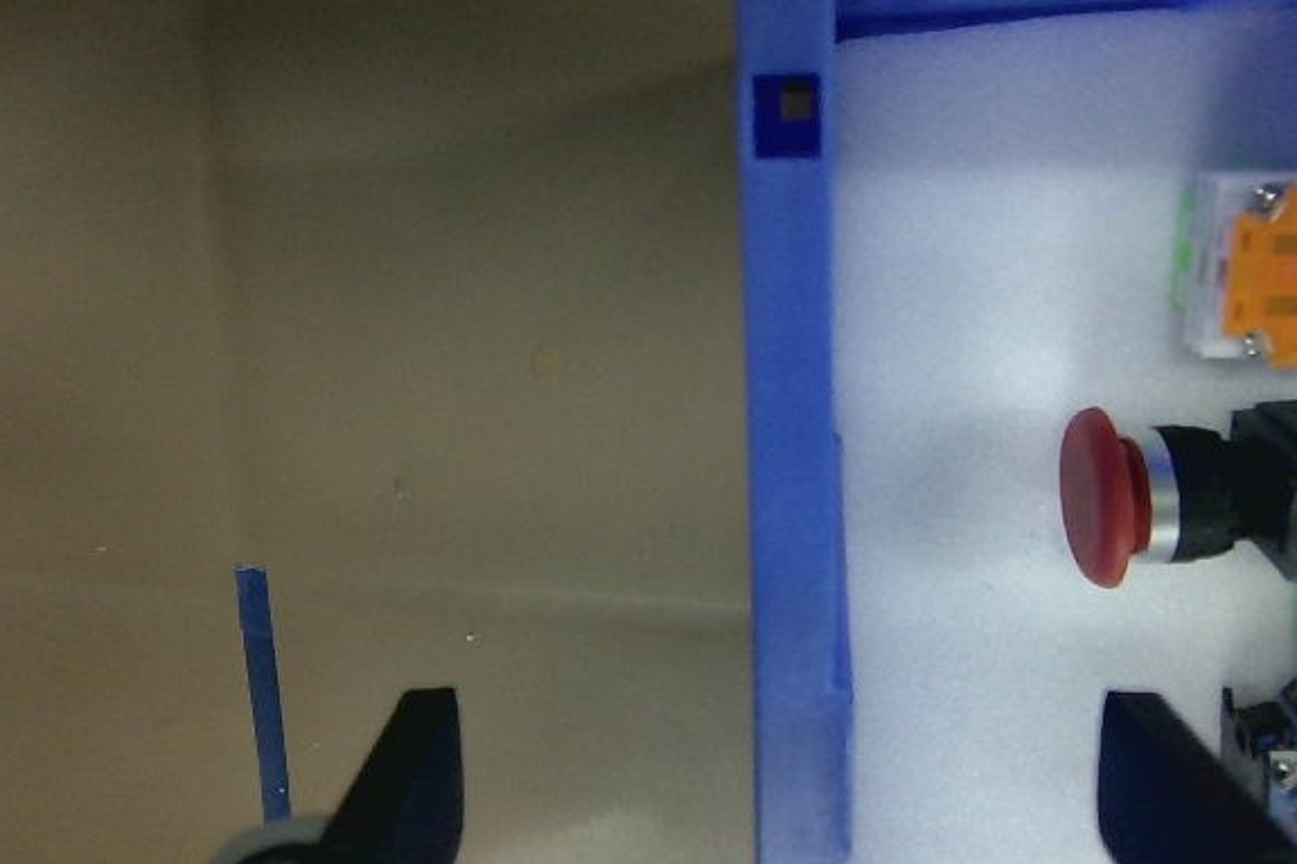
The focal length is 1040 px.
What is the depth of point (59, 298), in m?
0.301
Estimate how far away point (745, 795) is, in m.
0.309
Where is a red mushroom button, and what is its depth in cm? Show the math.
Position in the image: (1106, 497)
Edge pixels: (1095, 406), (1112, 588)
Size in the image = √((1112 - 1095)² + (588 - 406)²) = 183 px
Real size ≈ 3.9 cm
Depth = focal length · real size / size in the image = 1040 · 3.9 / 183 = 22.2 cm
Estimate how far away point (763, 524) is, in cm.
14.7
